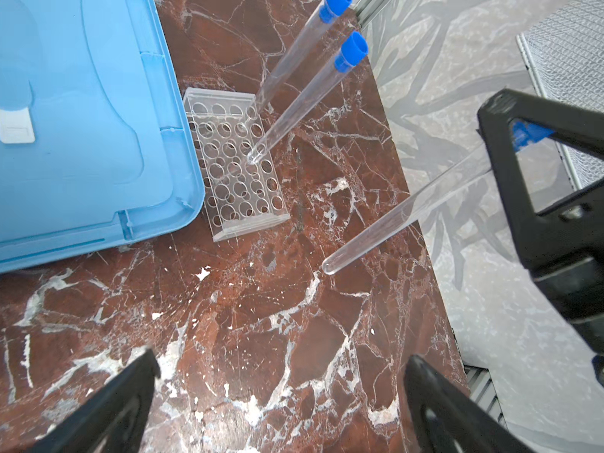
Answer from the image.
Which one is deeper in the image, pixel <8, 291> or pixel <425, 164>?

pixel <425, 164>

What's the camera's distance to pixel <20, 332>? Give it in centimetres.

15.3 cm

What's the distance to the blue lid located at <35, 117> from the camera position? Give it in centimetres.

17.5 cm

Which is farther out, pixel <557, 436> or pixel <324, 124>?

pixel <557, 436>

